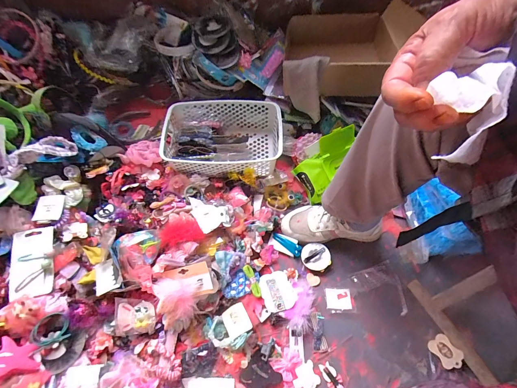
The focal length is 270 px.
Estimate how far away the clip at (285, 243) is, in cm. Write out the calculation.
Opposite edges: (269, 239), (301, 252)
Physical size ≈ 7.9 cm
Size in the image = sqrt((301 - 269)^2 + (252 - 239)^2) = 35 px
Distance = focal length * physical size / size in the image = 270 * 7.9 / 35 = 60.9 cm
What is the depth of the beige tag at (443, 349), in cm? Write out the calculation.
Opposite edges: (435, 337), (460, 367)
Physical size ≈ 7.8 cm
Size in the image = sqrt((460 - 435)^2 + (367 - 337)^2) = 39 px
Distance = focal length * physical size / size in the image = 270 * 7.8 / 39 = 54.0 cm
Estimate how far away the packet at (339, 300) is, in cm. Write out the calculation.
Opposite edges: (325, 300), (351, 300)
Physical size ≈ 5.5 cm
Size in the image = 351 - 325 = 26 px
Distance = focal length * physical size / size in the image = 270 * 5.5 / 26 = 57.1 cm
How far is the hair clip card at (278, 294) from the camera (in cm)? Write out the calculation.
Opposite edges: (272, 272), (287, 309)
Physical size ≈ 8.4 cm
Size in the image = sqrt((287 - 272)^2 + (309 - 272)^2) = 40 px
Distance = focal length * physical size / size in the image = 270 * 8.4 / 40 = 56.7 cm
